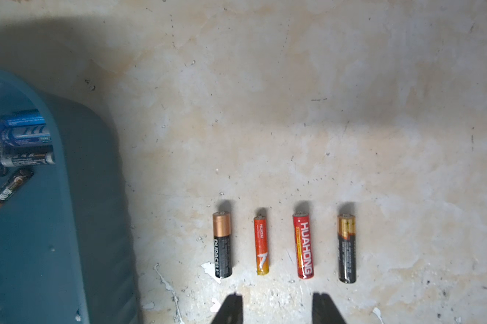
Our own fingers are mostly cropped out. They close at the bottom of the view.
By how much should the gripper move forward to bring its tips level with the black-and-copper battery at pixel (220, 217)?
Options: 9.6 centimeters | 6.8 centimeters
9.6 centimeters
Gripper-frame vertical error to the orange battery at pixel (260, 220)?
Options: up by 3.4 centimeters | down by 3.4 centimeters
down by 3.4 centimeters
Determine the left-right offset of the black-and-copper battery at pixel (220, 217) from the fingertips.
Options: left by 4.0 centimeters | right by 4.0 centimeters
left by 4.0 centimeters
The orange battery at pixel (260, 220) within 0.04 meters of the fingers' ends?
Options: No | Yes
No
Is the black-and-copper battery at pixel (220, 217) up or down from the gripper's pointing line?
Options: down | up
down
